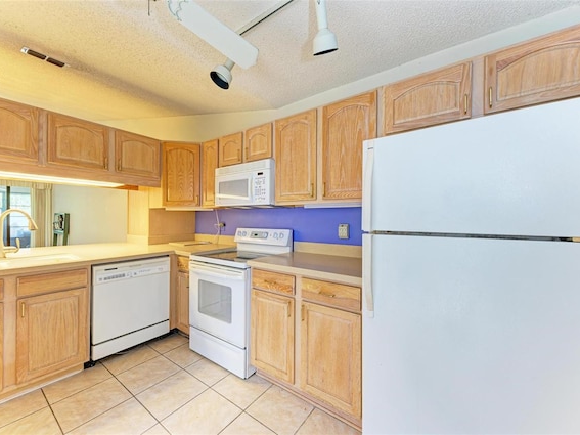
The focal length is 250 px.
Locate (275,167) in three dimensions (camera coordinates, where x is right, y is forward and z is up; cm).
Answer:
(-12, 218, 44)

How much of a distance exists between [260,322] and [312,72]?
200 centimetres

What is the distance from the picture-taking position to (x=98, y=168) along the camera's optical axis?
232 centimetres

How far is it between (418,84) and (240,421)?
2.31 meters

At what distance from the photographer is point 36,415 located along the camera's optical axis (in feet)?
5.11

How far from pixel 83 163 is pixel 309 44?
2.16 meters

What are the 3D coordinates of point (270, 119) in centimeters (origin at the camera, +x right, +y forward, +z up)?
(-21, 266, 106)

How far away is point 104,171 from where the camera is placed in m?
2.36

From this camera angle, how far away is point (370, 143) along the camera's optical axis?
1217mm

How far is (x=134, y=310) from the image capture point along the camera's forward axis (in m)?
2.26

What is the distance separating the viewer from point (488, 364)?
3.00ft

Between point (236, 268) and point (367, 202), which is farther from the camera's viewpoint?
point (236, 268)

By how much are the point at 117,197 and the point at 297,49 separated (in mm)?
3081

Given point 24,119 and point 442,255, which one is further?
point 24,119

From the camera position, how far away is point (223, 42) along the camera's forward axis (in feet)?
4.33

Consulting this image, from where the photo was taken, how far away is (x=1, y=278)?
1.62 meters

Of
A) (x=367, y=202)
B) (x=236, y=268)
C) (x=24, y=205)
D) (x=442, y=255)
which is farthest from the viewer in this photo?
(x=24, y=205)

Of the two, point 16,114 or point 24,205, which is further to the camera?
point 24,205

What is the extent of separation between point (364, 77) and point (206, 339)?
2601 millimetres

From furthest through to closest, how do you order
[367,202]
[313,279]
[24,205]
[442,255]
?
[24,205] → [313,279] → [367,202] → [442,255]

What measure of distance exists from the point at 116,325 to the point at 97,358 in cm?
26

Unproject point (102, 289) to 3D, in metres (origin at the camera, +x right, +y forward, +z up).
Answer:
(-1.56, 2.07, -0.60)

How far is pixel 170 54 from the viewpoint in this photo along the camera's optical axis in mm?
1808
